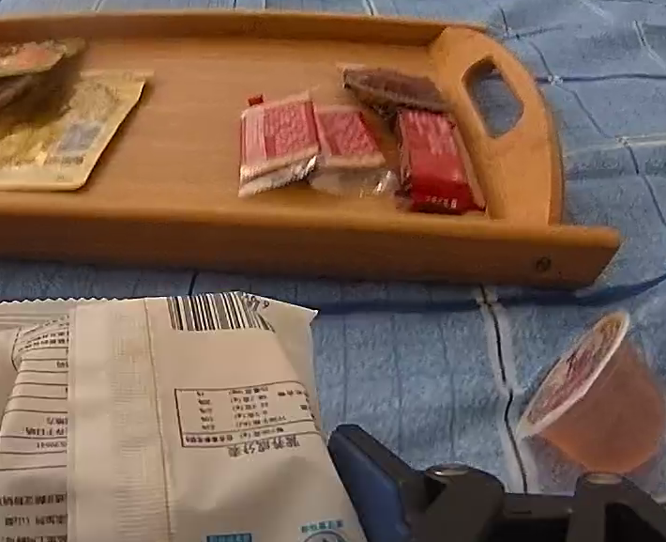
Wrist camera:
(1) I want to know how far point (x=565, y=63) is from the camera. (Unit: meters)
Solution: Seen from the camera, point (x=565, y=63) lies at a depth of 0.445 m.
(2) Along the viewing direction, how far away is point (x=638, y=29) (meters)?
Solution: The range from the camera to point (x=638, y=29) is 0.495 m.
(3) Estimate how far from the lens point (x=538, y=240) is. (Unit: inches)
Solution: The distance from the camera to point (x=538, y=240) is 9.7 in.
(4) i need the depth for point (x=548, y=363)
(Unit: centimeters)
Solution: Point (x=548, y=363) is at a depth of 22.5 cm.
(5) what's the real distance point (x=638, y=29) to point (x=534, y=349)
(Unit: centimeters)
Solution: The 3D distance between point (x=638, y=29) and point (x=534, y=349) comes to 38.3 cm.
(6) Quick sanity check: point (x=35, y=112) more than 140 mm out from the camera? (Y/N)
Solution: Y
